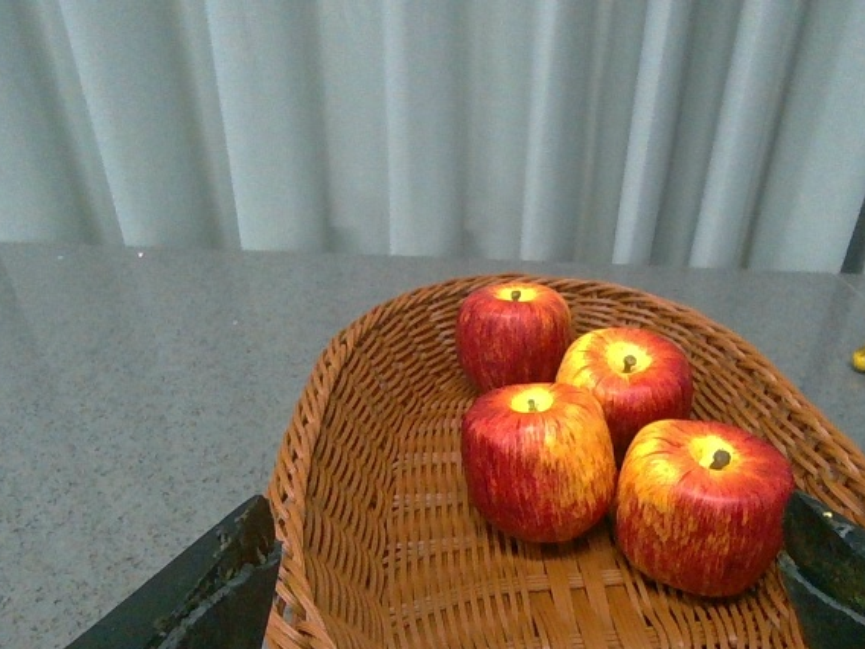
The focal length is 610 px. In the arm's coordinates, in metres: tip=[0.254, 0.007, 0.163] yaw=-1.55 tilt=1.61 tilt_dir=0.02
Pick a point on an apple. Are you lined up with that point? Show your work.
Apple: pixel (702, 505)
Where the gripper would land, going straight down: below the picture
Error right in the picture ≈ 0.083 m
Error up in the picture ≈ 0.096 m
Picture right, in the arm's axes = (cos(yaw), sin(yaw)) = (cos(-1.55), sin(-1.55)) = (0.021, -1.000)
Picture up, in the arm's axes = (-sin(yaw), cos(yaw)) = (1.000, 0.021)
Move = error right × picture right + error up × picture up = 0.083 × (0.021, -1.000) + 0.096 × (1.000, 0.021) = (0.098, -0.081) m
New position = tip + move = (0.254, 0.007) + (0.098, -0.081) = (0.352, -0.074) m
Length of the move = √(0.098² + (-0.081)²) = 0.127 m
Lined up (within 0.02 m)? 0.127 ≥ 0.02, so no
